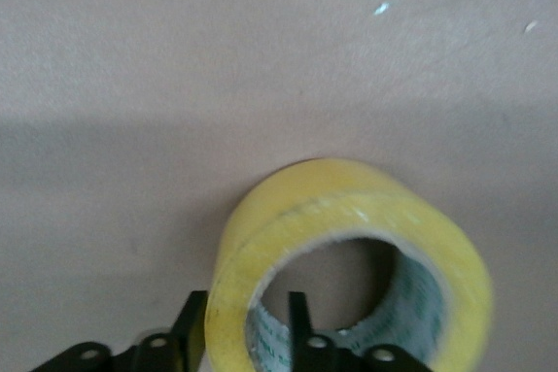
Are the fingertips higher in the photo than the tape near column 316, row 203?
nope
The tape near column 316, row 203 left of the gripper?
nope
